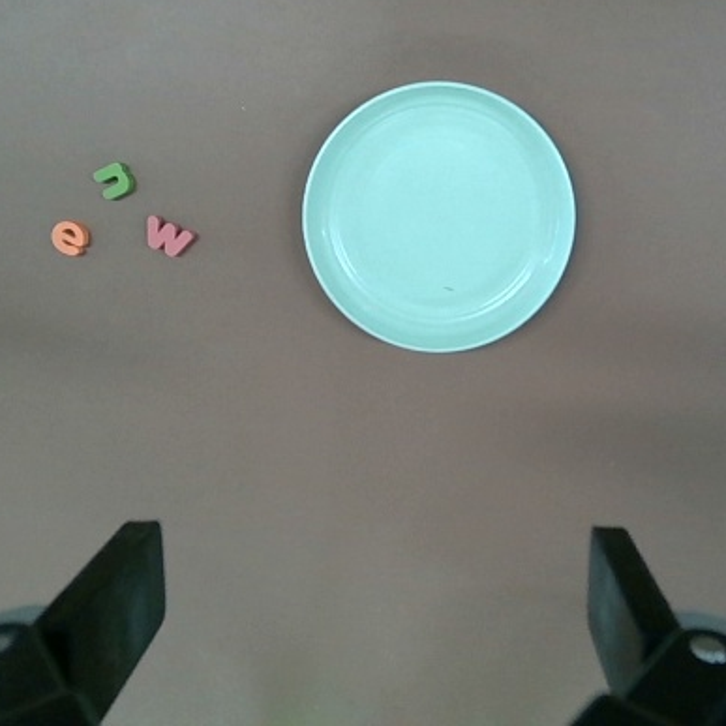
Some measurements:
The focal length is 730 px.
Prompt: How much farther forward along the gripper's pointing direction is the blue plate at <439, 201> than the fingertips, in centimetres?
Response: 39.5 centimetres

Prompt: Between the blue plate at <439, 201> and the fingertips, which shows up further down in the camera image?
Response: The fingertips

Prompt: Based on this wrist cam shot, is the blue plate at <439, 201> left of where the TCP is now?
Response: Nope

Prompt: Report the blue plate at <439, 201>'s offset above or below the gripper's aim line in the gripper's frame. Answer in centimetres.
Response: 7.3 centimetres up

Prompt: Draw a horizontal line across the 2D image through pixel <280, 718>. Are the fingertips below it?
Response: Nope

